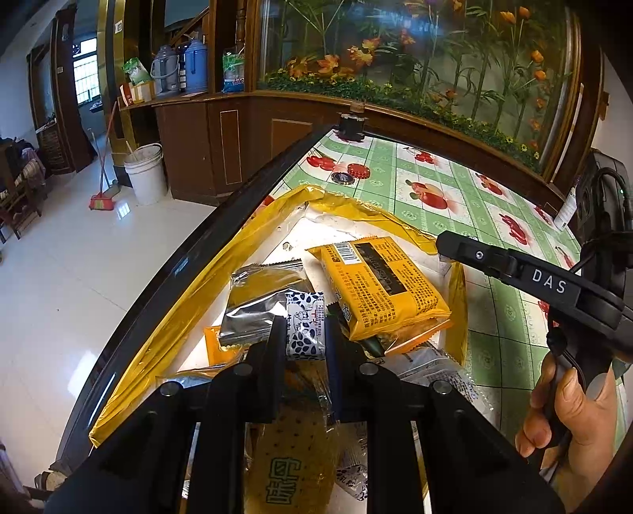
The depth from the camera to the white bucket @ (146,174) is fifty-four inches.
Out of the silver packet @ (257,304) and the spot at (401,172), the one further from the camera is the spot at (401,172).
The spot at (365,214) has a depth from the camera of ten inches.
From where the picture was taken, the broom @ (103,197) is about fifty-eight inches away.
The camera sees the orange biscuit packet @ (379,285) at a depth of six inches.
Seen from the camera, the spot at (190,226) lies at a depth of fifty-five inches.
